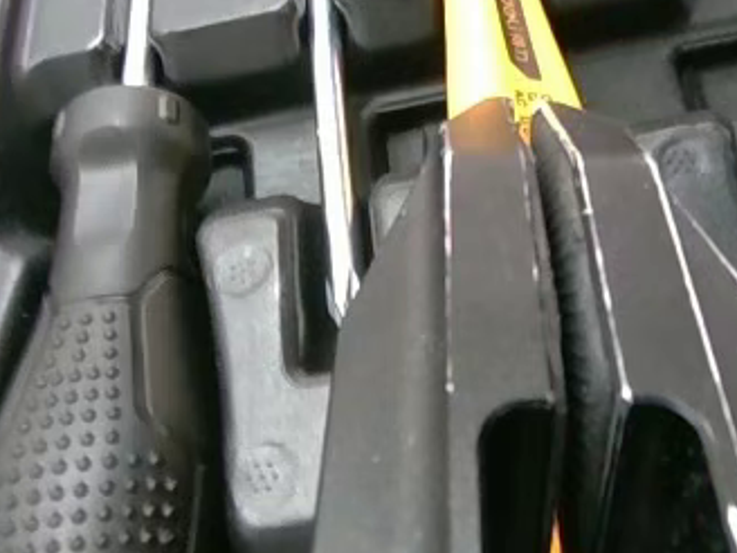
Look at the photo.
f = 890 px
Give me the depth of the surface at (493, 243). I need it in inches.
2.6 in
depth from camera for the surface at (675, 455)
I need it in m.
0.058 m
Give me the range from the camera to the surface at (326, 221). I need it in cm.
12.0 cm
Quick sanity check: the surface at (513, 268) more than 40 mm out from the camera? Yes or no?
Yes
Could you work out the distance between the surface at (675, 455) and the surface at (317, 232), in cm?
6.8 cm
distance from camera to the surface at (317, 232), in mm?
118 mm
